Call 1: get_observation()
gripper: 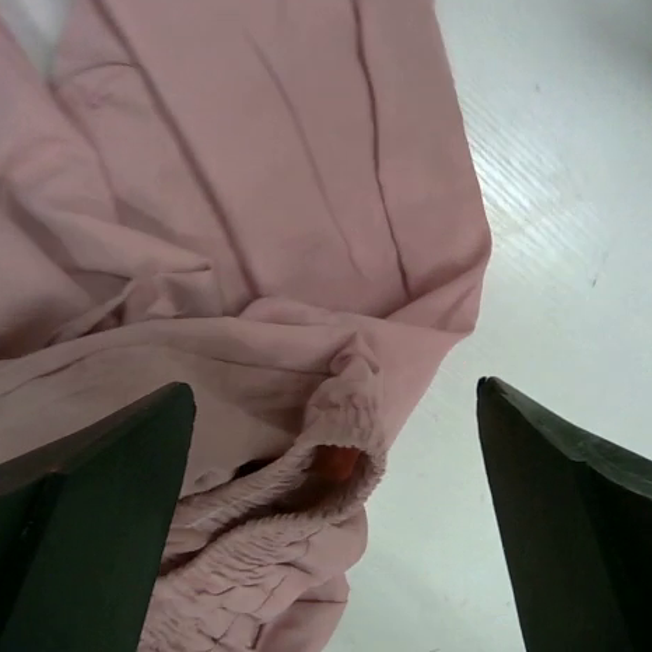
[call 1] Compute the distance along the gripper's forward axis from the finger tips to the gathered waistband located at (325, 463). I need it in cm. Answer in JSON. {"estimate_cm": 2.5}
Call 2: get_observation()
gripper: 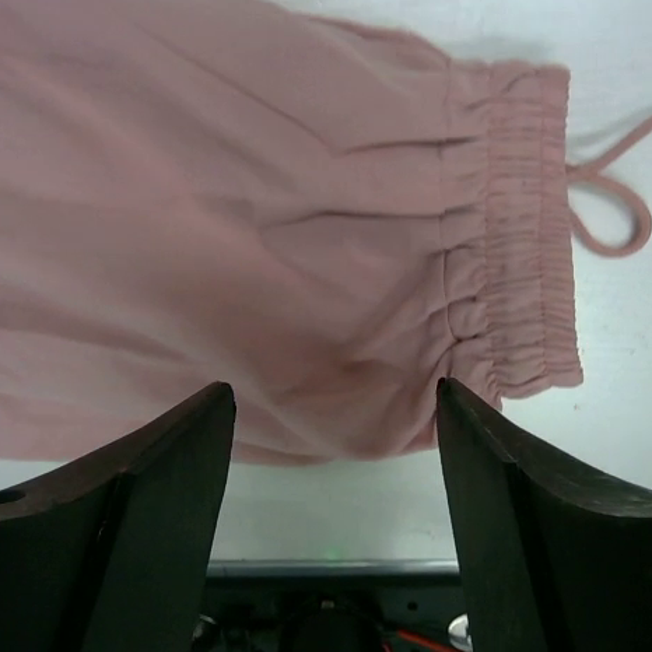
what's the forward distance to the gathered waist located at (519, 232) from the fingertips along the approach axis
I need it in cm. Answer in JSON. {"estimate_cm": 6.6}
